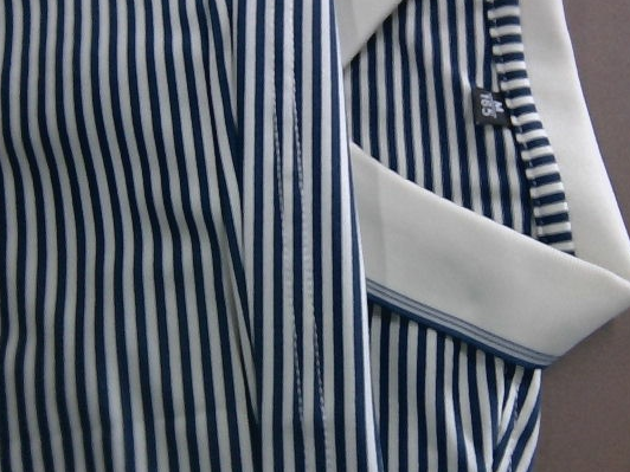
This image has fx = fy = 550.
the spot at (484,466) range from camera	168 millimetres
the spot at (444,426) ↔ the spot at (101,408) distance	105 millimetres
the spot at (101,408) depth (from camera)	167 millimetres
estimated depth of the spot at (515,405)	175 millimetres
the spot at (114,369) depth from viewpoint	171 millimetres
the spot at (444,426) camera range	169 millimetres
distance camera to the spot at (264,329)	167 millimetres
